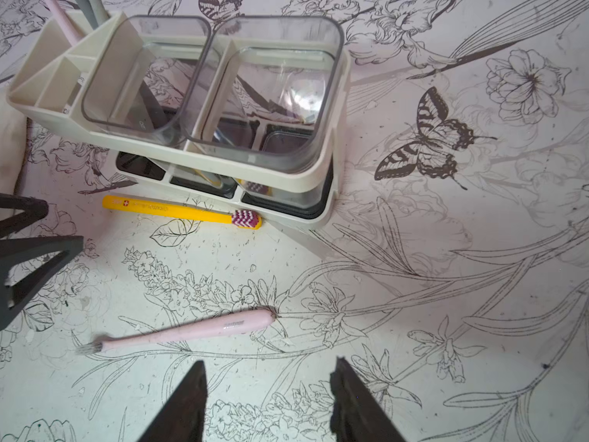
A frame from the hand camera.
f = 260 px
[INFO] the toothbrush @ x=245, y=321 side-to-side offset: left: 0.8 inches
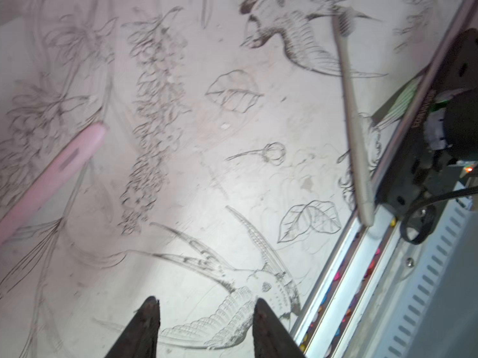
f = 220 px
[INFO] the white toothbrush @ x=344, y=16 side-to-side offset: right: 5.1 inches
